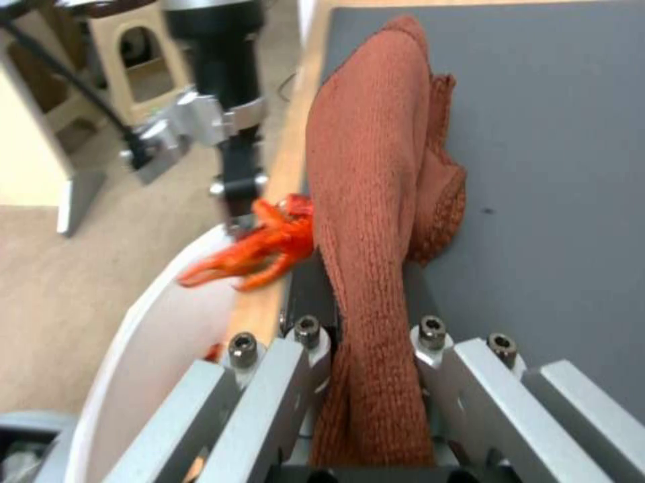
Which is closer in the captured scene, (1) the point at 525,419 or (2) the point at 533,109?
(1) the point at 525,419

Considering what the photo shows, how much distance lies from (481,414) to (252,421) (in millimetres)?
48

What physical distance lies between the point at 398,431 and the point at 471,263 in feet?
0.38

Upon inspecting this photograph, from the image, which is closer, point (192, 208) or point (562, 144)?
point (562, 144)

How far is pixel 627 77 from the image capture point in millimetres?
266

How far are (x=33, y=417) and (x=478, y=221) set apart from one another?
2.832 feet

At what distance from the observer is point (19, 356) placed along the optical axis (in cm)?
95.2

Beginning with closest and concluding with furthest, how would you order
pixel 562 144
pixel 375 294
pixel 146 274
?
pixel 375 294, pixel 562 144, pixel 146 274

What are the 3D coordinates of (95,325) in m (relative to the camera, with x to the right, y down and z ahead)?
(-0.718, 0.196, 1.001)

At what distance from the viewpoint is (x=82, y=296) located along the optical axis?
3.483 feet

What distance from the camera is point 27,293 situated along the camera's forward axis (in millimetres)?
1076

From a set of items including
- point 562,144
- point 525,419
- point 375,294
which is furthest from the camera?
point 562,144

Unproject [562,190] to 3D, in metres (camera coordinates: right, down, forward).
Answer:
(0.149, -0.024, 0.204)

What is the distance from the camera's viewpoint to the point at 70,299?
1057mm

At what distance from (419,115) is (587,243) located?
121 millimetres

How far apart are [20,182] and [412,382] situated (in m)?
1.68

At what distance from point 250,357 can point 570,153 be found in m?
0.24

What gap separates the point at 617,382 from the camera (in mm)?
141

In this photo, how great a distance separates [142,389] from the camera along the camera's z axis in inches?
9.59

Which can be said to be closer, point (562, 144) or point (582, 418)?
point (582, 418)

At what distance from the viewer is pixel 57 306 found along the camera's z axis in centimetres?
104.5

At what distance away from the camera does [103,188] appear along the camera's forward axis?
1.36m

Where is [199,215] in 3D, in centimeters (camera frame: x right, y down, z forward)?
(-49.2, -7.8, 126.1)
